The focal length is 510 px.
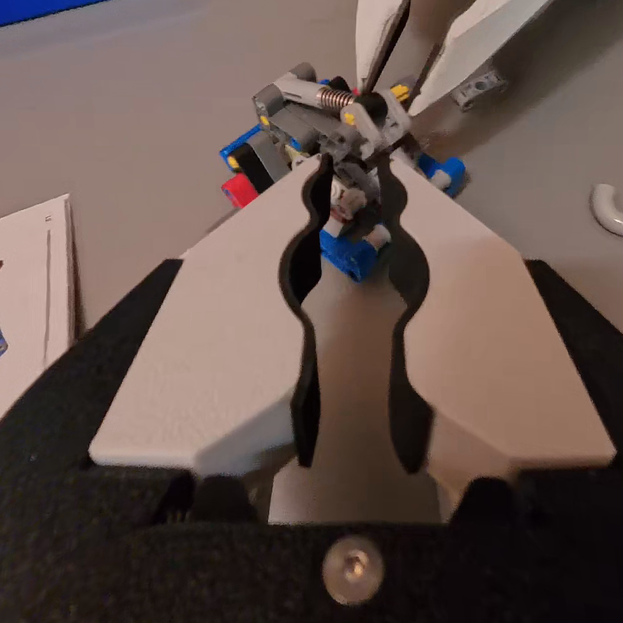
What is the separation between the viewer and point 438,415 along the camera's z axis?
0.071 meters

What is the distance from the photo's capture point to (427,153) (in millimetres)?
192

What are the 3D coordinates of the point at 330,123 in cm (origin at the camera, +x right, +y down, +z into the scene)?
(0.7, -5.9, 14.9)

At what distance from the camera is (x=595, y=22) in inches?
7.70

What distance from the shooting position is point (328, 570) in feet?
0.185

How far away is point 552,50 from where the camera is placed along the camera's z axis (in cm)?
19.6

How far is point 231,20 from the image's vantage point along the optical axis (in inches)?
9.40

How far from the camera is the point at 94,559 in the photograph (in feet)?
0.196

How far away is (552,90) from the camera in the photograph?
7.51 inches

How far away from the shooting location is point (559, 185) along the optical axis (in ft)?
0.588

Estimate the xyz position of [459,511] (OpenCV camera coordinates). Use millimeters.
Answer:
(18, 22, 63)
